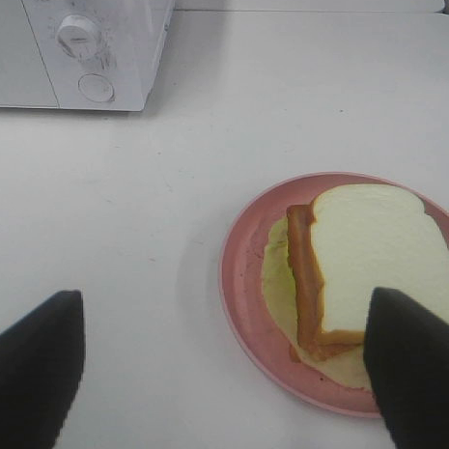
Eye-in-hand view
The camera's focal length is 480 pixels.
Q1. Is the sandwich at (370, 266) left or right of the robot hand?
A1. right

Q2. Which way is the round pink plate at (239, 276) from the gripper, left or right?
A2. right

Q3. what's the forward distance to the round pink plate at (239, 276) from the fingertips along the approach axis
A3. 0.249m

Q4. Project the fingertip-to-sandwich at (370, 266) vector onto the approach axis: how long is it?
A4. 0.210m

